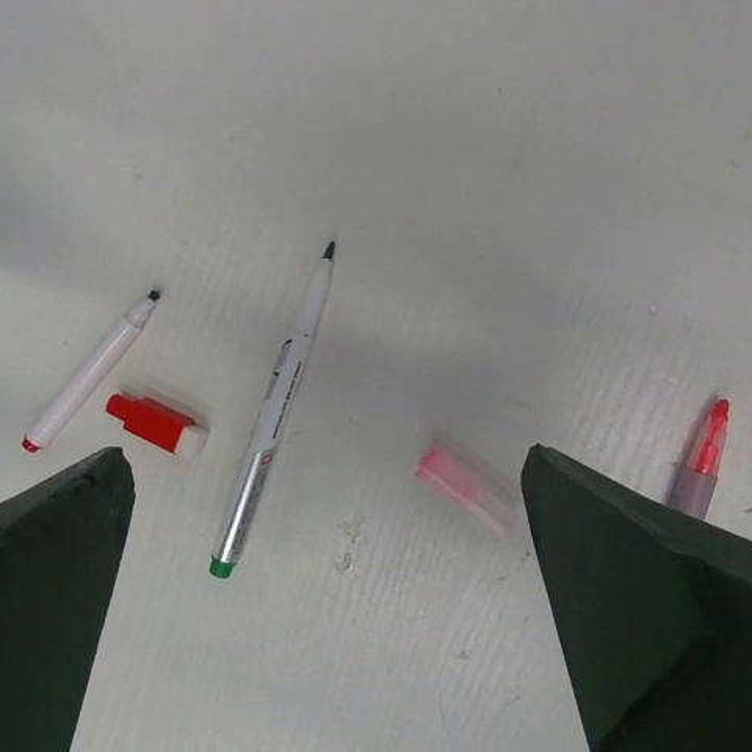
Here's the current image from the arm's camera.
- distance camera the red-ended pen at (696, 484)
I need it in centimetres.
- About 22.5 cm
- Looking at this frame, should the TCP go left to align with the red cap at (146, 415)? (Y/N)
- Y
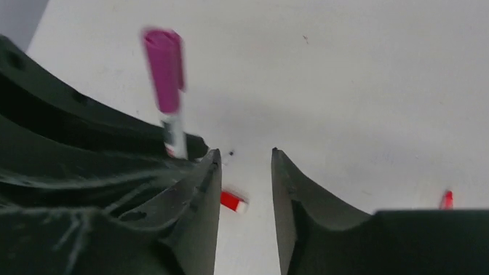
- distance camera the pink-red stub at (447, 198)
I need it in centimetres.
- About 26.2 cm
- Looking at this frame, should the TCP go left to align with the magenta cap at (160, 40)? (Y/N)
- Y
